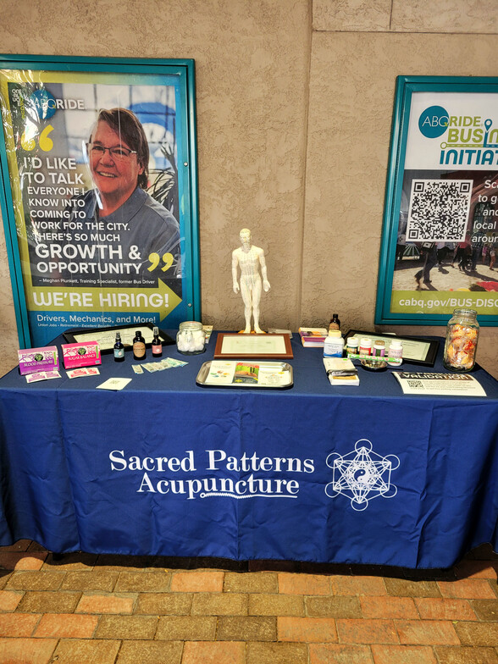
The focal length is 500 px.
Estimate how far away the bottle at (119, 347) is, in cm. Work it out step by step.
Edges: (118, 332), (119, 362)
Physical span: about 12.3 cm
Span in the image = sqrt((119 - 118)^2 + (362 - 332)^2) = 30 px
Depth = focal length * physical span / span in the image = 500 * 12.3 / 30 = 205.0 cm
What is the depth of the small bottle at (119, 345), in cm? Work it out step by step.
Edges: (118, 332), (119, 362)
Physical span: about 12.2 cm
Span in the image = sqrt((119 - 118)^2 + (362 - 332)^2) = 30 px
Depth = focal length * physical span / span in the image = 500 * 12.2 / 30 = 203.3 cm
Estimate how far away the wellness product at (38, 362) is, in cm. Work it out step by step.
Edges: (18, 363), (58, 358)
Physical span: about 15.2 cm
Span in the image = sqrt((58 - 18)^2 + (363 - 358)^2) = 40 px
Depth = focal length * physical span / span in the image = 500 * 15.2 / 40 = 190.0 cm
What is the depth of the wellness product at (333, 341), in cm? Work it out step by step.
Edges: (333, 329), (333, 357)
Physical span: about 11.8 cm
Span in the image = 357 - 329 = 28 px
Depth = focal length * physical span / span in the image = 500 * 11.8 / 28 = 210.7 cm
